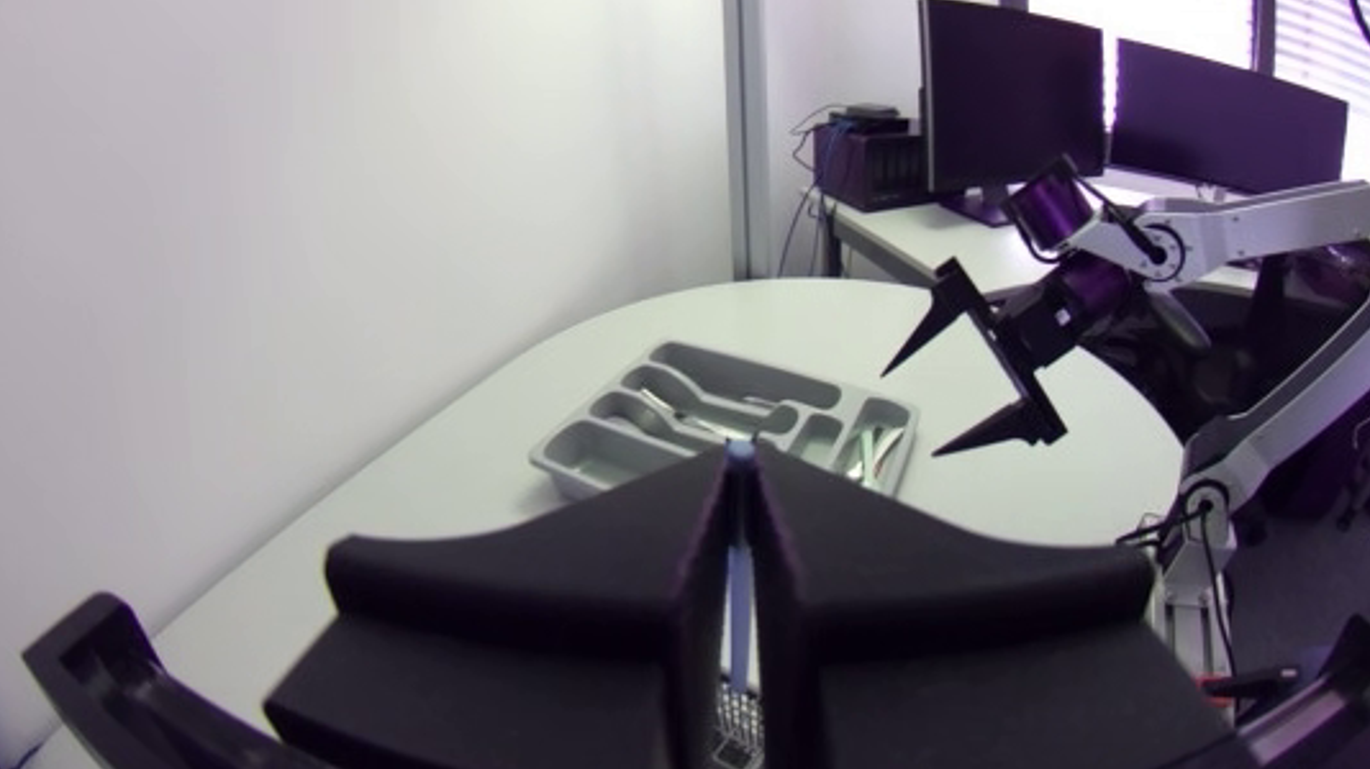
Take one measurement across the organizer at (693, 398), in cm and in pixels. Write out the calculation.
Physical span ≈ 41.0 cm
Opposite edges: (565, 421), (916, 415)
Apparent span = √((916 − 565)² + (421 − 415)²) = 351 px
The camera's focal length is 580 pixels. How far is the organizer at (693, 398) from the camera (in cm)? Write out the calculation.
Distance from the camera = focal length × physical span / apparent span = 580 × 41.0 / 351 = 67.7 cm
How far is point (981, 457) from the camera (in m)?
0.62
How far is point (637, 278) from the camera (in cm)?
116.2
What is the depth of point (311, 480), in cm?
56.9
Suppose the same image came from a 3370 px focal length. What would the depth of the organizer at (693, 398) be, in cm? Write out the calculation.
Distance from the camera = focal length × physical span / apparent span = 3370 × 41.0 / 351 = 393.6 cm
